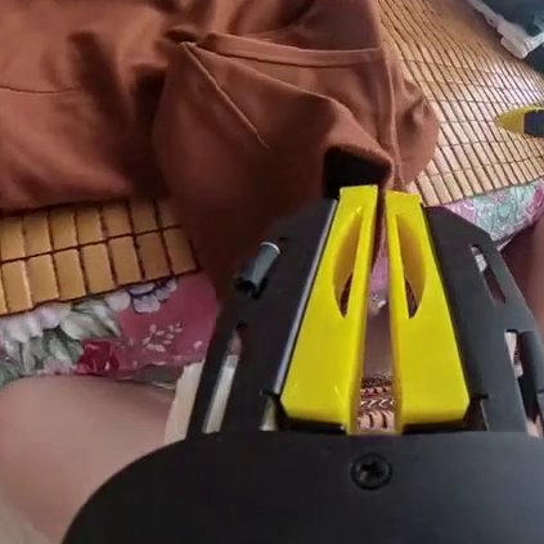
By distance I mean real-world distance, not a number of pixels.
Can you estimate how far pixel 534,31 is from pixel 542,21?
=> around 5.6 centimetres
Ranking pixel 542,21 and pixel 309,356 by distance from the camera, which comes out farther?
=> pixel 542,21
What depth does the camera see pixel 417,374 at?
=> around 6.7 centimetres
